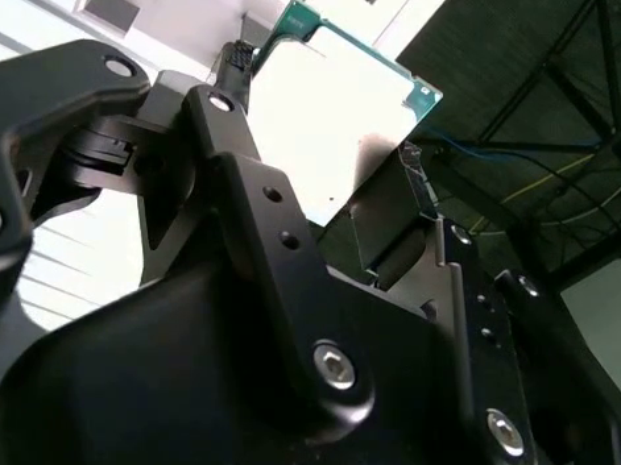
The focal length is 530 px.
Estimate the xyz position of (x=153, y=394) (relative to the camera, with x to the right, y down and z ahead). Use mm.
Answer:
(-19, 19, 61)

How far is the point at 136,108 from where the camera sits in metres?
0.107

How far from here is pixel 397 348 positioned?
9.3cm

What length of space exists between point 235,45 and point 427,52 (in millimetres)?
1170

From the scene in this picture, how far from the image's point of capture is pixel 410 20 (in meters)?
0.356

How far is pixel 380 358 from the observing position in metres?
0.088

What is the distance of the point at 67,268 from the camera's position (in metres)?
0.503

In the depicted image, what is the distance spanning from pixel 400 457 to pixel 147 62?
351 mm

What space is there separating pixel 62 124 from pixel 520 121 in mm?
1427

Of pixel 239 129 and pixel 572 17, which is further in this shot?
pixel 572 17

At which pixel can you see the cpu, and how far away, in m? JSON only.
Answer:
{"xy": [347, 75], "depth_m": 0.148}

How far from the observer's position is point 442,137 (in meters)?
1.373

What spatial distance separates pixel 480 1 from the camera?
1157 mm

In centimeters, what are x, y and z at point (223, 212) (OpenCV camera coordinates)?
(-1.5, -0.3, 9.0)

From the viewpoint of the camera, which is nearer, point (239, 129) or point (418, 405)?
point (418, 405)

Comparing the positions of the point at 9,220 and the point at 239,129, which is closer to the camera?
the point at 9,220

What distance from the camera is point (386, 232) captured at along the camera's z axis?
15.1cm
